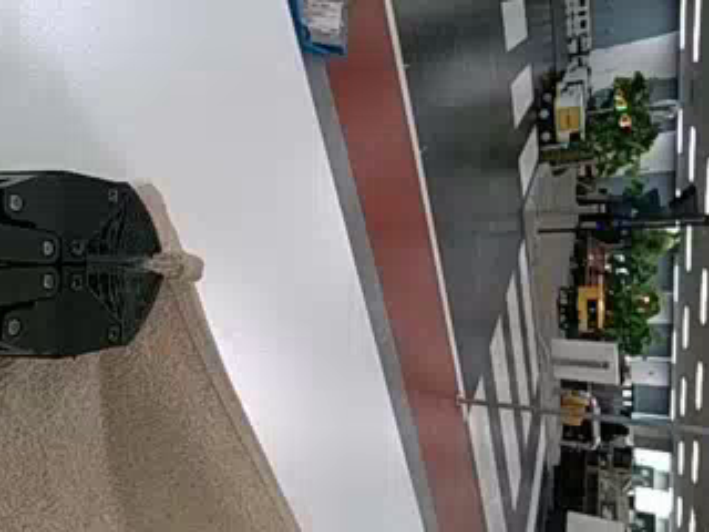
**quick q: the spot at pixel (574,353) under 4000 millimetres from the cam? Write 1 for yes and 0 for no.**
0

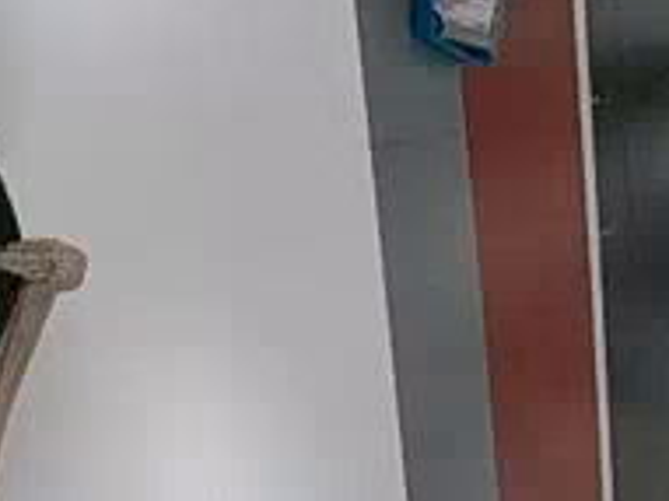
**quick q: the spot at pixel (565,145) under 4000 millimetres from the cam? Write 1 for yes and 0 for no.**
1

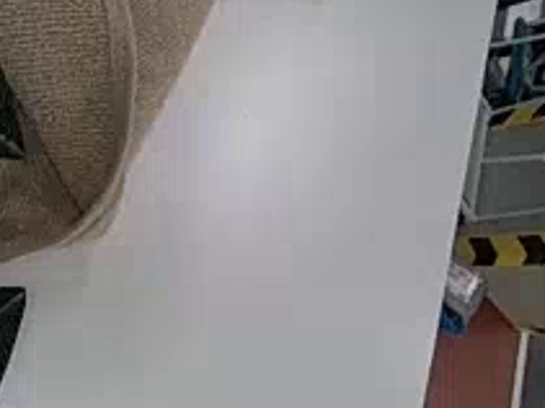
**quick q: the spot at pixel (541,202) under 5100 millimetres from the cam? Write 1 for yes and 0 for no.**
1

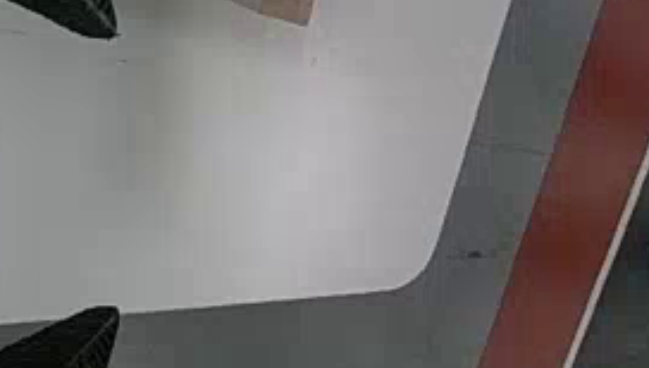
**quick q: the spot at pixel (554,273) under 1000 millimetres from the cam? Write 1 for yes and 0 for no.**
0

